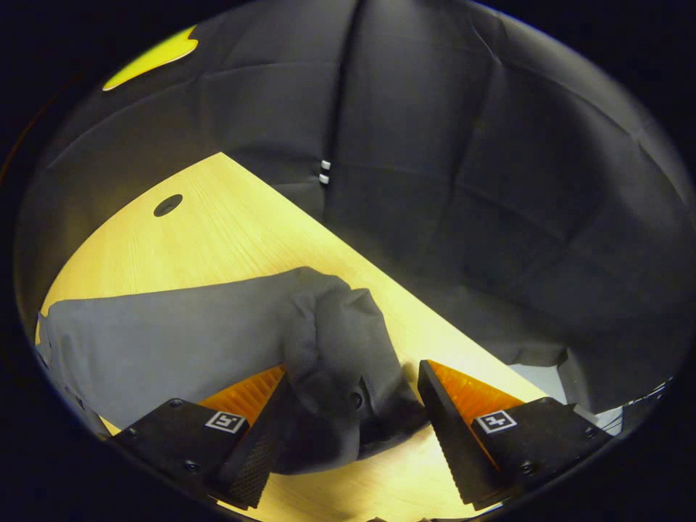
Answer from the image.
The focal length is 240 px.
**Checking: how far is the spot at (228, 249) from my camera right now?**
Maybe 22.5 cm.

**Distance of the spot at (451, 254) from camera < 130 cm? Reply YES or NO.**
YES

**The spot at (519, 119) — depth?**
I'd say 24.1 cm.

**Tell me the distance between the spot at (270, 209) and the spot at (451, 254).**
Close to 42.5 cm.

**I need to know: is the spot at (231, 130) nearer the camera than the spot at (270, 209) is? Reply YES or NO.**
NO

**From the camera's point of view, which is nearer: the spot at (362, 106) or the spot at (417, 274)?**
The spot at (362, 106) is the nearer one.

